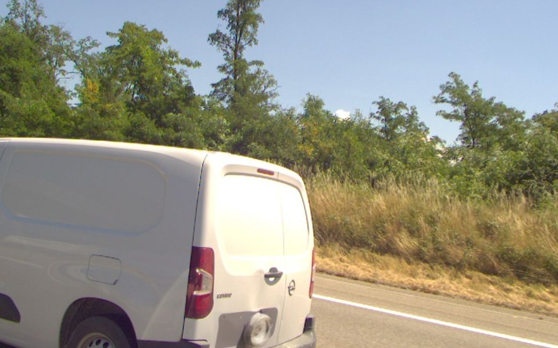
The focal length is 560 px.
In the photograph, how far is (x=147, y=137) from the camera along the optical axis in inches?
1146

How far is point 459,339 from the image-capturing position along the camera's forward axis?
804 cm

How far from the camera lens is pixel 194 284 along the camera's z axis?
3.23 meters

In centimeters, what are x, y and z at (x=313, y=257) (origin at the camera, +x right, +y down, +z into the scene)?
(18, 43, 298)

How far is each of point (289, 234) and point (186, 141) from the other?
27228mm

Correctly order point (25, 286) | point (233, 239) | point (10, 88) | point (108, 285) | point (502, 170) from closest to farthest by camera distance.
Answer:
point (233, 239), point (108, 285), point (25, 286), point (502, 170), point (10, 88)

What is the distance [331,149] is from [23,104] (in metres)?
22.6

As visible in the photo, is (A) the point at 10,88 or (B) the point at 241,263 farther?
(A) the point at 10,88

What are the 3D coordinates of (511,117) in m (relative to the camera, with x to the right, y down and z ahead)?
(17.94, -4.14, 44.41)

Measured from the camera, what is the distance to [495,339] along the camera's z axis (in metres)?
8.58

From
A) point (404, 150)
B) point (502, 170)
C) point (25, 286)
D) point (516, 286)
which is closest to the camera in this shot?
point (25, 286)

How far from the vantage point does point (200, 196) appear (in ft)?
11.2

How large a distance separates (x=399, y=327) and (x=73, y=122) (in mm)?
34158

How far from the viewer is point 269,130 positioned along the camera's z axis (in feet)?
93.1

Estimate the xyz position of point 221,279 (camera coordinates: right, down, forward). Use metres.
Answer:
(-0.33, 0.58, 3.16)

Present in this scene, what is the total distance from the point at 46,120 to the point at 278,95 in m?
26.0

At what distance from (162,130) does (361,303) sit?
27.7m

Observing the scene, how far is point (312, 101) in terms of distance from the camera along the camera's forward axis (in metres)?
33.3

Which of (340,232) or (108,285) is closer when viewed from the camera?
(340,232)

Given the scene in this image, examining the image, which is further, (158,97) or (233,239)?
(158,97)

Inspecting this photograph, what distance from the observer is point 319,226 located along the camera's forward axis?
9.89 feet

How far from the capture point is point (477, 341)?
8.17m

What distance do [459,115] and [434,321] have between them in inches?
1530
